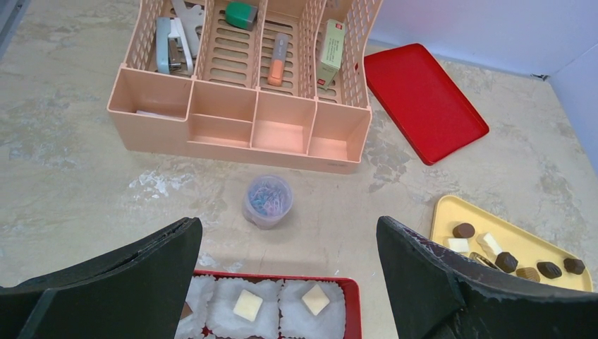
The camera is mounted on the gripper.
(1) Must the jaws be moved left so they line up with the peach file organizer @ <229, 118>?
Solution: yes
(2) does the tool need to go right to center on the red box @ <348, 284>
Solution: yes
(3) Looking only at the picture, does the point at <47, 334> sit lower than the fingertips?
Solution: yes
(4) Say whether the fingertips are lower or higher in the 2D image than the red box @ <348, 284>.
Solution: higher
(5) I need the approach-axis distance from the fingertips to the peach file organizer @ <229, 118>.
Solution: about 263 mm
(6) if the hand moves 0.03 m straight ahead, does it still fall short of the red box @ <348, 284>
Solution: yes
